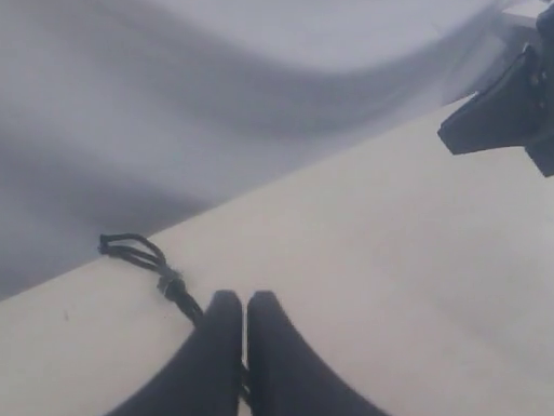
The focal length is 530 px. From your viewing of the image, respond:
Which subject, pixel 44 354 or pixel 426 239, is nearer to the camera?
pixel 44 354

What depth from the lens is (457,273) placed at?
61.3cm

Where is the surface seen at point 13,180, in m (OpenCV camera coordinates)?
(-0.329, -0.034, 0.651)

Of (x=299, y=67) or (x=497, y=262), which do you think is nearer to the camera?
(x=497, y=262)

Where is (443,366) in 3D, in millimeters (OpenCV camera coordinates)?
(153, 146, 506)

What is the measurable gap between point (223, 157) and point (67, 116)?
0.788ft

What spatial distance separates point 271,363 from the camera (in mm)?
84

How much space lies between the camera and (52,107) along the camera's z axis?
64.8 centimetres

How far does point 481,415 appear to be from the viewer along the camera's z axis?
1.508 ft

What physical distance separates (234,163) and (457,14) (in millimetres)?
483

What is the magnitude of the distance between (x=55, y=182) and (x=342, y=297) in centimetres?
39.5

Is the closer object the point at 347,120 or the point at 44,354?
the point at 44,354

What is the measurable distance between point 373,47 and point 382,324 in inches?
19.83

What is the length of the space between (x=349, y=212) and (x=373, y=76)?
0.963 feet

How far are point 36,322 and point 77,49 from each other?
1.081 ft

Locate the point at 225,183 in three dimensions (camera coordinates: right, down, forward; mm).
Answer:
(-82, -39, 834)

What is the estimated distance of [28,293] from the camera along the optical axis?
640 mm

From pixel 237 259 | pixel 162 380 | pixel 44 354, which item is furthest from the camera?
pixel 237 259

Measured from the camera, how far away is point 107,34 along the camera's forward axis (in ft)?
2.154

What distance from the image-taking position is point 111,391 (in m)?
0.502

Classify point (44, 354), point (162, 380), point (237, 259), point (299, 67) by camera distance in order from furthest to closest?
point (299, 67)
point (237, 259)
point (44, 354)
point (162, 380)

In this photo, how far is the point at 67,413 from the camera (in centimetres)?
48.6

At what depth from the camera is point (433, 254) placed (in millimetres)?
644
